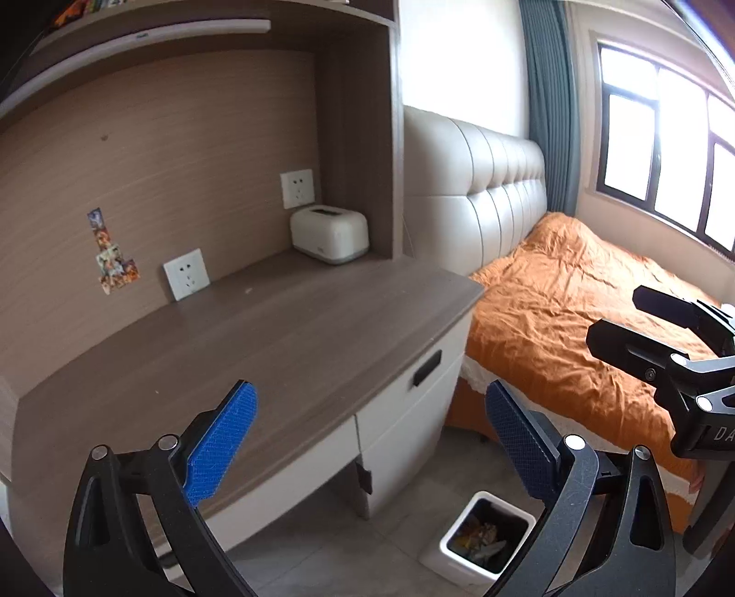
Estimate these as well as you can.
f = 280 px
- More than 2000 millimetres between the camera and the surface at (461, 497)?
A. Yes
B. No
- B.
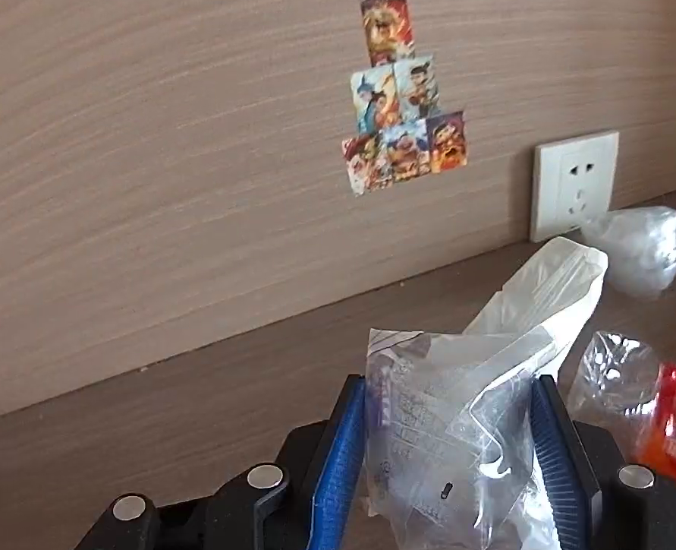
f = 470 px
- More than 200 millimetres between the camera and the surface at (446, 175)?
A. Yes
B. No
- A.
